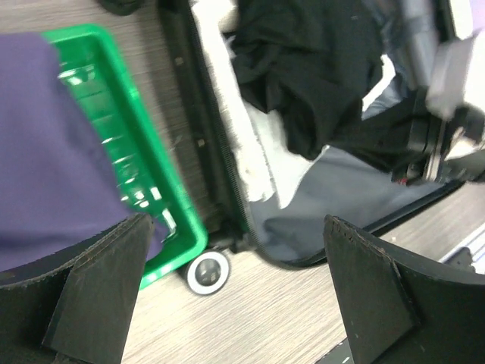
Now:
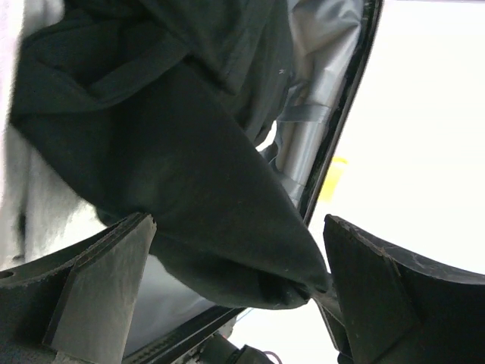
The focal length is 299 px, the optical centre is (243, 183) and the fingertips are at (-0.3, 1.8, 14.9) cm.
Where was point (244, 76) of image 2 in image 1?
[320, 38]
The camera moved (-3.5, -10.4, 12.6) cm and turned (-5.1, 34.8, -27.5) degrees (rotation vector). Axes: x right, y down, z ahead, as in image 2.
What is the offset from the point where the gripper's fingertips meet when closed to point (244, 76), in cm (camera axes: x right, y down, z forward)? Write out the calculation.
In image 1: (320, 38)
Lens distortion: small
With the camera's turn undone = (320, 38) rotated by (5.1, -34.8, 27.5) degrees = (207, 20)
Disparity in y = 20 - 76 = -56 px
Pixels from centre = 20 - 183 = -163 px
Depth = (focal length * move down - pixels from centre * move ahead) / disparity = (299 * (-10.4) - (-163) * 12.6) / (-56) = (-3109.6 - (-2053.8)) / (-56) = -1055.8 / (-56) = 18.9 cm
Right of the camera = (x - centre x) * depth / focal length = (244 - 243) * 18.9 / 299 = 0.1 cm
Down from the camera = (y - centre y) * depth / focal length = (76 - 183) * 18.9 / 299 = -6.8 cm
Offset = (right, down, depth) - fingertips = (0.1, -6.8, 18.9) - (-0.3, 1.8, 14.9) = (0.4, -8.6, 4.0) cm
Between the fingers? no
